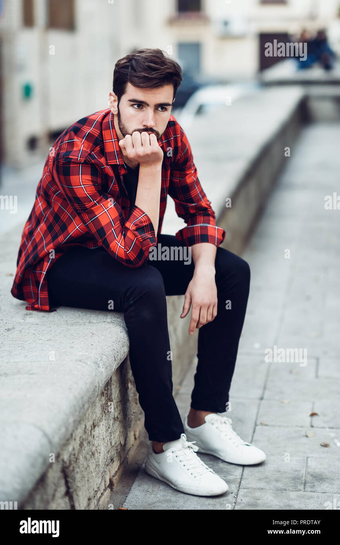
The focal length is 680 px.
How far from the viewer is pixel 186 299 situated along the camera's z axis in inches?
103

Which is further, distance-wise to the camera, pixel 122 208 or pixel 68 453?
pixel 122 208

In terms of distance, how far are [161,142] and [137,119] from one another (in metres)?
0.25

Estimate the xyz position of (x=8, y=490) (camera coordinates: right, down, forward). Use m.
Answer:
(-0.36, 0.48, 1.51)

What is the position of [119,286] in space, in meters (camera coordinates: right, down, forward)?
(-0.18, 0.05, 2.36)

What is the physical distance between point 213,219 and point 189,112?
12.5 m

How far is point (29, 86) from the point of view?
1279 centimetres

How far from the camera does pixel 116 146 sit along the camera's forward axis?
2.43 meters

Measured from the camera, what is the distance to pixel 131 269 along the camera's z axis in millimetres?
2395

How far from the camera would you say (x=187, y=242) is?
2.78m

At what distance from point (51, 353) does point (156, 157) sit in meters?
0.76

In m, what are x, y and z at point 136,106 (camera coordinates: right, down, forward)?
(-0.12, -0.57, 2.35)

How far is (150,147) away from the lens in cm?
233

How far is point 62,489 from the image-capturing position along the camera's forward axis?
1921 millimetres

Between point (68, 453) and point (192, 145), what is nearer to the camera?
point (68, 453)

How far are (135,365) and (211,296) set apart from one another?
16.0 inches

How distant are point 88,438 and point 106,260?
25.3 inches

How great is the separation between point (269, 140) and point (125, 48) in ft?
48.6

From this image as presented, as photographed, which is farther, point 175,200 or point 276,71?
point 276,71

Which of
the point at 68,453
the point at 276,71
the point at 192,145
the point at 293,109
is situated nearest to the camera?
the point at 68,453

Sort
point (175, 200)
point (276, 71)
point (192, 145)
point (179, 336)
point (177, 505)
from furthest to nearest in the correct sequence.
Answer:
point (276, 71) → point (192, 145) → point (179, 336) → point (175, 200) → point (177, 505)

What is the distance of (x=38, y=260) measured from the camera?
2506mm

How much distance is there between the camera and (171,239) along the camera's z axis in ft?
9.32
